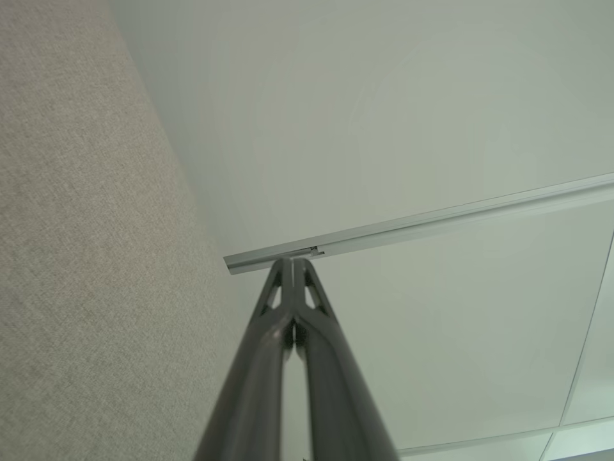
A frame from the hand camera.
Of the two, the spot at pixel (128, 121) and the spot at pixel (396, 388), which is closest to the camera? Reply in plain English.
Pretty sure it's the spot at pixel (128, 121).
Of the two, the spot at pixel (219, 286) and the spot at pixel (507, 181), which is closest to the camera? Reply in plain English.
Pretty sure it's the spot at pixel (219, 286).
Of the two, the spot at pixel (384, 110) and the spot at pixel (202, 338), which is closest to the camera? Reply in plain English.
Pretty sure it's the spot at pixel (202, 338).
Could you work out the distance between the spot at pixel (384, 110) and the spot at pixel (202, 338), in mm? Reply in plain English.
I get 551 millimeters.
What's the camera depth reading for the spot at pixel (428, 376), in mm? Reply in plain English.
950 millimeters, roughly.
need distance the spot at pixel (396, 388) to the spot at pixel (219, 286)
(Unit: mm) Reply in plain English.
approx 821 millimeters
